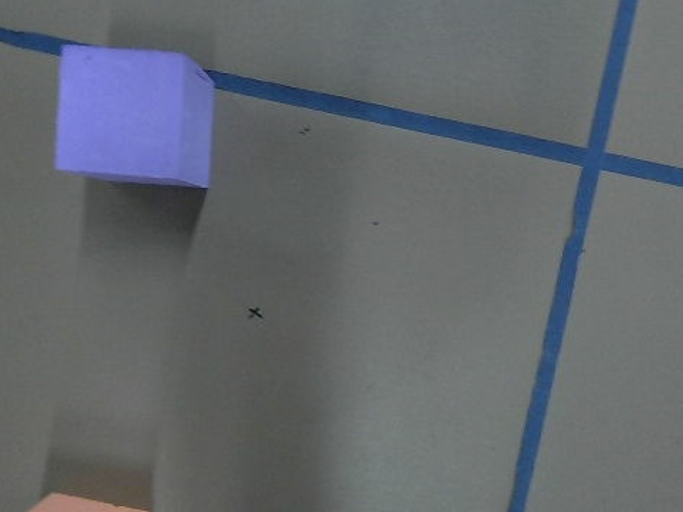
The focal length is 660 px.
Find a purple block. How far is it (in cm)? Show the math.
Location: (134, 122)
Edges: (57, 111), (211, 120)
Span in the image = √((211 - 57)² + (120 - 111)²) = 154 px
Actual span ≈ 7.9 cm
Distance from the camera = focal length × actual span / span in the image = 660 × 7.9 / 154 = 33.9 cm
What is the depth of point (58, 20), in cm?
37.8
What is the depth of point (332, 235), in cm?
37.6
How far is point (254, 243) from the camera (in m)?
0.38
